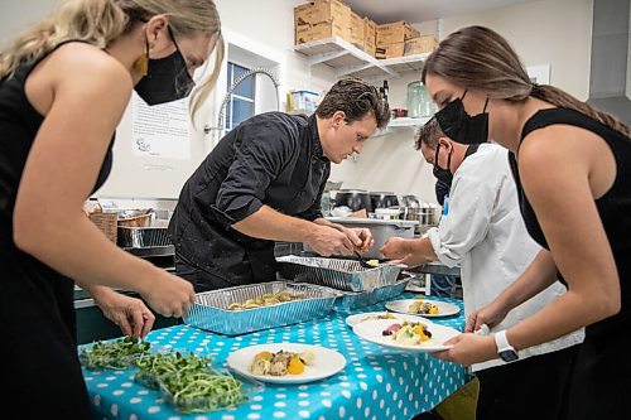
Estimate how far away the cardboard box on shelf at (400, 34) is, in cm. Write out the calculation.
Endpoints: (375, 43), (419, 32)
True span ≈ 36.5 cm
Apparent span = √((419 − 375)² + (43 − 32)²) = 45 px
Focal length ≈ 500 px
Depth = focal length × true span ÷ apparent span = 500 × 36.5 ÷ 45 = 405.6 cm
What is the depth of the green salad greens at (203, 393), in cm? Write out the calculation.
Endpoints: (162, 394), (246, 390)
True span ≈ 14.5 cm
Apparent span = √((246 − 162)² + (394 − 390)²) = 84 px
Depth = focal length × true span ÷ apparent span = 500 × 14.5 ÷ 84 = 86.3 cm
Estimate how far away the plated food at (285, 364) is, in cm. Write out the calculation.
Endpoints: (253, 360), (312, 363)
True span ≈ 12.0 cm
Apparent span = √((312 − 253)² + (363 − 360)²) = 59 px
Depth = focal length × true span ÷ apparent span = 500 × 12.0 ÷ 59 = 101.7 cm
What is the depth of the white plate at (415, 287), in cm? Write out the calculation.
Endpoints: (406, 286), (427, 289)
True span ≈ 12.4 cm
Apparent span = √((427 − 406)² + (289 − 286)²) = 21 px
Depth = focal length × true span ÷ apparent span = 500 × 12.4 ÷ 21 = 295.2 cm
